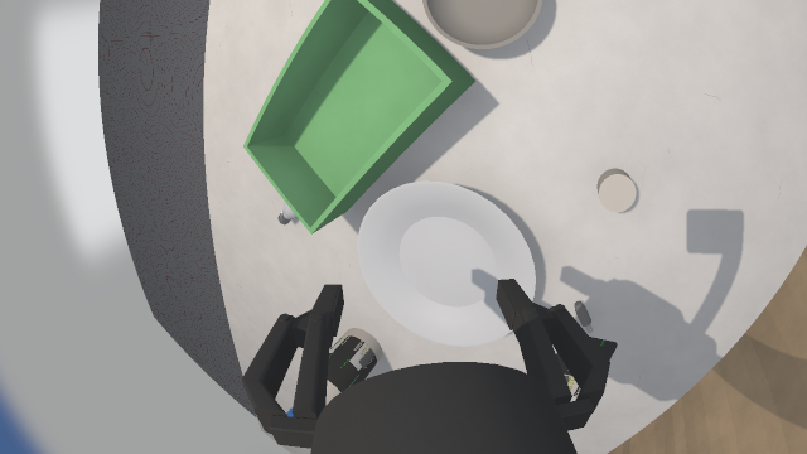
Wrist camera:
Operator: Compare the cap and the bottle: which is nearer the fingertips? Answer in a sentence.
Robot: The cap — that one's closer.
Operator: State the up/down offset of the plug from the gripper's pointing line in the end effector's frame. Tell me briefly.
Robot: Estimate: 2.5 inches down.
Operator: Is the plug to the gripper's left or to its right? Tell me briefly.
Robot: Right, as far as I can tell.
